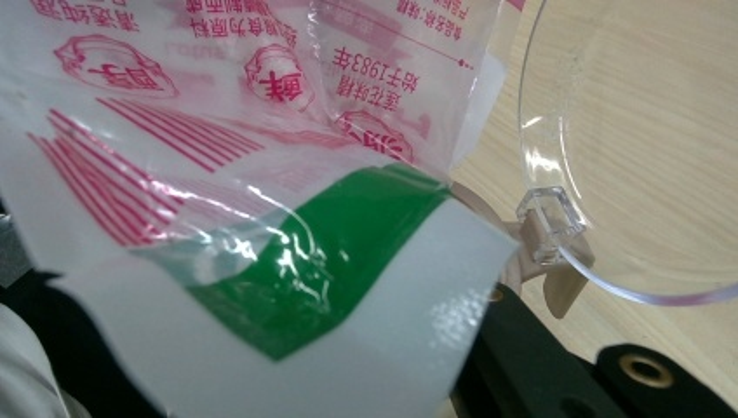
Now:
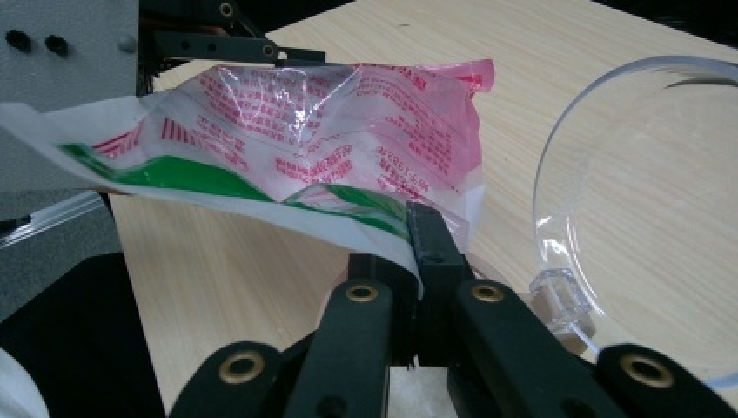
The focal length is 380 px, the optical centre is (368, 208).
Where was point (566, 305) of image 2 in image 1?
[555, 228]
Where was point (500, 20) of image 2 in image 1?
out of view
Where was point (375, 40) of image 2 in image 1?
out of view
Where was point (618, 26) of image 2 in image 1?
out of view
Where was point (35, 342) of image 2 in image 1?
[42, 300]
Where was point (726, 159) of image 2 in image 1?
out of view
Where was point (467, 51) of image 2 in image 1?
out of view
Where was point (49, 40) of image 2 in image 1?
out of view
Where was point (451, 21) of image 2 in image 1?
out of view
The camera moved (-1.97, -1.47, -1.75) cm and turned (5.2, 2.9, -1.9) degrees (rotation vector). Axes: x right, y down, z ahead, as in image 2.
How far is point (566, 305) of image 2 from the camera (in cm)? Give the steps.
Match in image 1: (555, 228)
Lens distortion: small
With the camera's turn undone = (555, 228) rotated by (-5.2, -2.9, 1.9) degrees = (532, 268)
Parallax in y = 268 - 305 = -37 px
Pixels from centre = 268 - 208 = 60 px
Depth = (focal length · move down - pixels from centre · move ahead) / parallax = (380 · (-1.47) - 60 · (-1.75)) / (-37) = (-558.6 - (-105)) / (-37) = -453.6 / (-37) = 12.3 cm
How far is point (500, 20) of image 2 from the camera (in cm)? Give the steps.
Match in image 1: out of view, so can't triangulate
Estimated depth ≈ 47.2 cm
